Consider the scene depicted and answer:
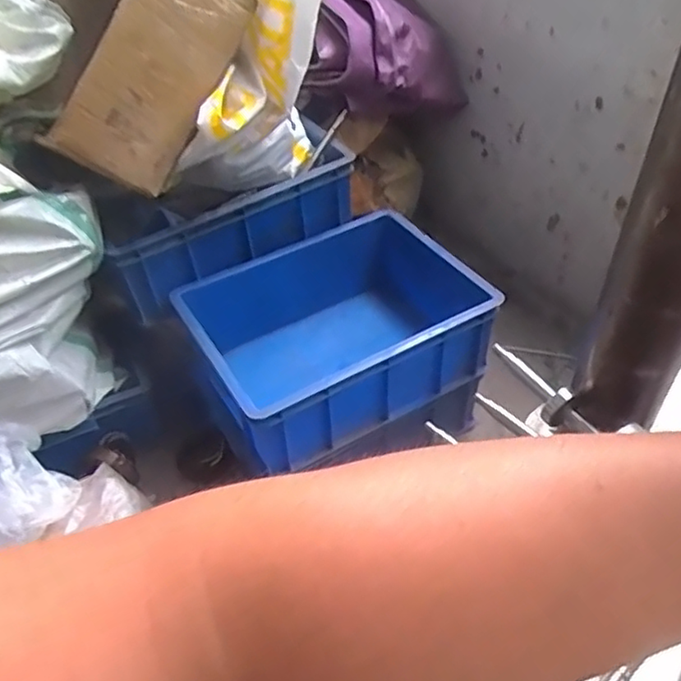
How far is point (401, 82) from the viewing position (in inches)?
43.47

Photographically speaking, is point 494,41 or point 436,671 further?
point 494,41

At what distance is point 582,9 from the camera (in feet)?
3.283

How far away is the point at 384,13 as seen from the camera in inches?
39.54

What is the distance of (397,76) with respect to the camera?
108.8cm

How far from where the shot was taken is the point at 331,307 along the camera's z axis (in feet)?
3.596

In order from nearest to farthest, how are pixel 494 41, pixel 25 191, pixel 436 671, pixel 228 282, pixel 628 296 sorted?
pixel 436 671 → pixel 628 296 → pixel 25 191 → pixel 228 282 → pixel 494 41

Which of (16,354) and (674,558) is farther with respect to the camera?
(16,354)

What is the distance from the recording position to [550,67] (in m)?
1.080

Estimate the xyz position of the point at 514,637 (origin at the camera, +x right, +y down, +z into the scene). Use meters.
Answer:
(0.054, 0.091, 0.198)

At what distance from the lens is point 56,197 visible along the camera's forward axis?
0.816 m

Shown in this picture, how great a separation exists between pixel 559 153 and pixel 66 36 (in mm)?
800

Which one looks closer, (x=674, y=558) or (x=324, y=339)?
(x=674, y=558)

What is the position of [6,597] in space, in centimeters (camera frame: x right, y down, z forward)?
(-9.8, 7.6, 19.2)

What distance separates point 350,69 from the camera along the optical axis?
1019mm

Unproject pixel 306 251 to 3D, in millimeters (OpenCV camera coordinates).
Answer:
(-54, -142, 1039)

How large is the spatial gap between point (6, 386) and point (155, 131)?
389 mm

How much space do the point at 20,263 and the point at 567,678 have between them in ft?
2.582

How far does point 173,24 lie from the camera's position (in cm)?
79.3

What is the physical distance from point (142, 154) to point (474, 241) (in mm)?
840

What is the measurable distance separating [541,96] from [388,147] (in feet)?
1.097

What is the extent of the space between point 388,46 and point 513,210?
0.461m

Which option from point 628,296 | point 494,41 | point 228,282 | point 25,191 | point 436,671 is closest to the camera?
point 436,671
